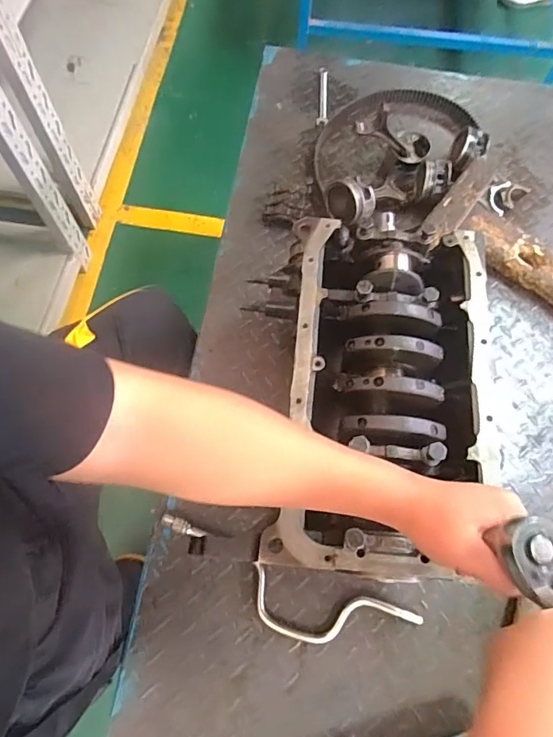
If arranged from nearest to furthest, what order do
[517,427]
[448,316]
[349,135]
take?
1. [448,316]
2. [517,427]
3. [349,135]

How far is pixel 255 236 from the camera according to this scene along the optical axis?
0.917 meters

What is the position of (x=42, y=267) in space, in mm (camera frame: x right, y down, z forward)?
(-771, -343, 1560)

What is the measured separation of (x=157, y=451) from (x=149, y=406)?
3.3 cm

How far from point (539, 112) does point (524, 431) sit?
76.9 cm

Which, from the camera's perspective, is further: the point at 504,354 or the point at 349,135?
the point at 349,135

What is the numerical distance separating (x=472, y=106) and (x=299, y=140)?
43.3cm

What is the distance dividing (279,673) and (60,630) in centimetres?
33.8

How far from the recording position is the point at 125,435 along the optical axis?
0.329 meters

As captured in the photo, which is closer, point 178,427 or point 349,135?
point 178,427

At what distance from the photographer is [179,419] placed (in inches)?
13.44

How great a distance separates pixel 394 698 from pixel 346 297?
0.547 meters

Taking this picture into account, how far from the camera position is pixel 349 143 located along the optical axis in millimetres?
984

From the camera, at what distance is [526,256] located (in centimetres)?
87.2

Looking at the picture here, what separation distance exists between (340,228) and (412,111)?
24.16 inches

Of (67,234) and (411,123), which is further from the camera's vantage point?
(67,234)

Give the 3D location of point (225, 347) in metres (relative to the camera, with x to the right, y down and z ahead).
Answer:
(-0.089, -0.042, 0.831)

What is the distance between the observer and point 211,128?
1.825 m

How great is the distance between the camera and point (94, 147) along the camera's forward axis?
1.703 metres

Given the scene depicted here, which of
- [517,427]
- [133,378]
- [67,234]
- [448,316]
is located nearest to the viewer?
[133,378]

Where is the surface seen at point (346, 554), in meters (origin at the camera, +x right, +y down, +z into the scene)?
(0.069, 0.178, 0.458)

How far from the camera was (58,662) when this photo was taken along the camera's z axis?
1.380 ft

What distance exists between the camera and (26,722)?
39.8 cm
